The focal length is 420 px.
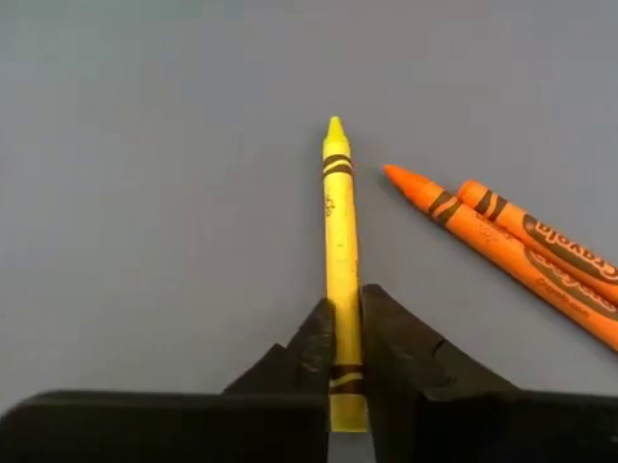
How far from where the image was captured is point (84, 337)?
0.315 ft

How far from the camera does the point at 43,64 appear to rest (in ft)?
0.438

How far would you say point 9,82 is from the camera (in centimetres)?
13.0

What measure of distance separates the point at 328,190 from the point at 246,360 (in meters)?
0.047

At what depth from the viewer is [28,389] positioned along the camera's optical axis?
0.091 metres

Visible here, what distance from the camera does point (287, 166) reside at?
118mm

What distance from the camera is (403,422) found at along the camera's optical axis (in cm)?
6.1

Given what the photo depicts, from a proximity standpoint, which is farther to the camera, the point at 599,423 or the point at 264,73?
the point at 264,73

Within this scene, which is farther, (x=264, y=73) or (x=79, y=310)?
(x=264, y=73)

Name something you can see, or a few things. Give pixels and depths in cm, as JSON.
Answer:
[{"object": "yellow crayon", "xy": [336, 219], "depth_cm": 10.5}]

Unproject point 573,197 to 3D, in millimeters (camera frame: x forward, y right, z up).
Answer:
(115, 71, 9)

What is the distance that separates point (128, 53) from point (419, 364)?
0.132m

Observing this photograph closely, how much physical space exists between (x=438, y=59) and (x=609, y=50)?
0.183ft

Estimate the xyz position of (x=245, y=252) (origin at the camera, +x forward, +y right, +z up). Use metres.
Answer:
(0.106, -0.016, -0.005)

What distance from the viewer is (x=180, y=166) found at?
11.7cm

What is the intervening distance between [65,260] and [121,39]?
0.081 meters

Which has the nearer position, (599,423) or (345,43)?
(599,423)

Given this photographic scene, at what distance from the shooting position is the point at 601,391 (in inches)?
3.71
